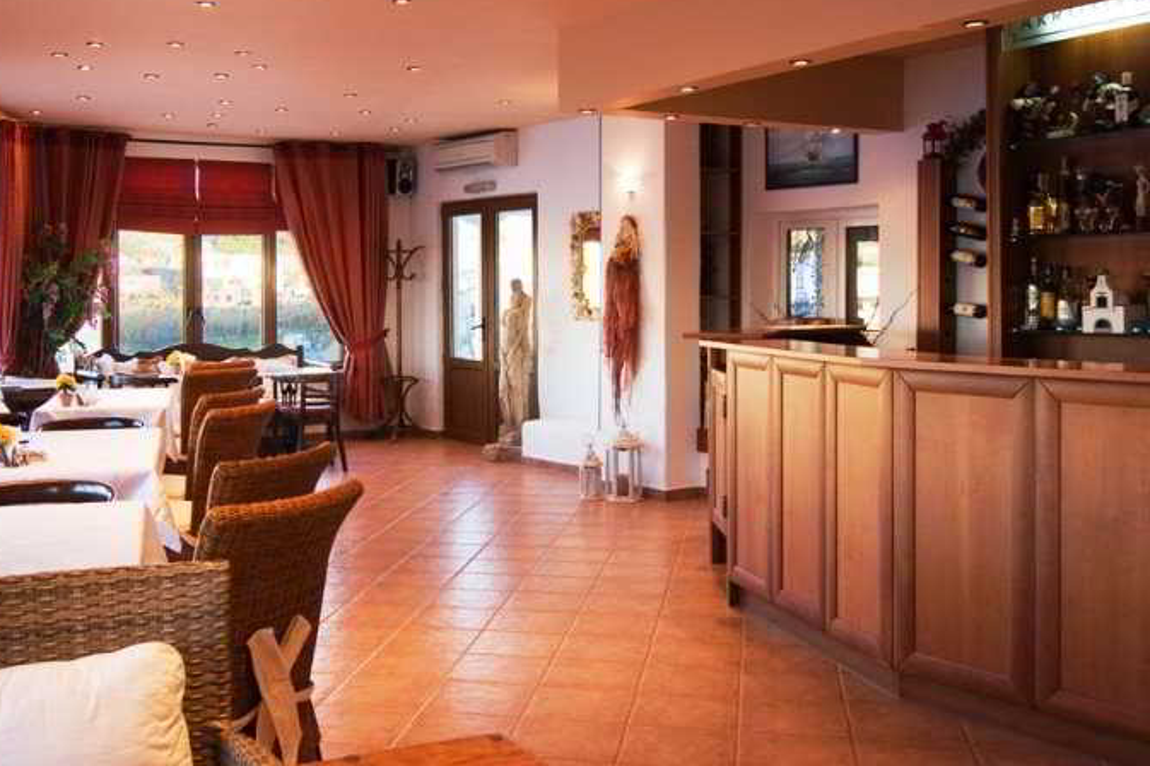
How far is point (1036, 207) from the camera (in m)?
5.730
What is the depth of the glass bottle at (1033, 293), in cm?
620.0
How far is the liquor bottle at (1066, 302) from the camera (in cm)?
565.0
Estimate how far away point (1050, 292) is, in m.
5.689
